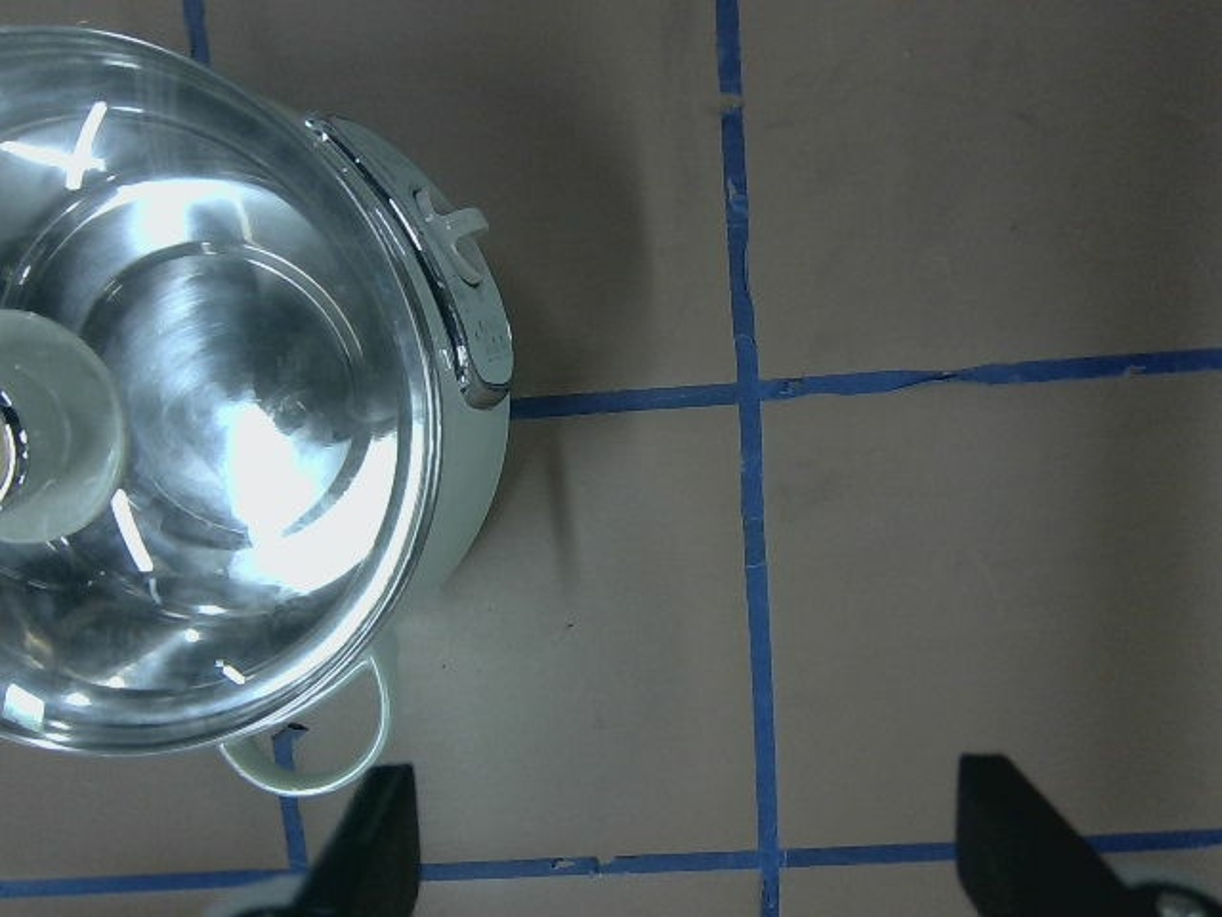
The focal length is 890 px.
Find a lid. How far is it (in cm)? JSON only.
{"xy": [218, 402], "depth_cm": 37.9}
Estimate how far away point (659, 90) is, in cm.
40.1
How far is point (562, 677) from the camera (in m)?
0.443
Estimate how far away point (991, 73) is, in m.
0.393
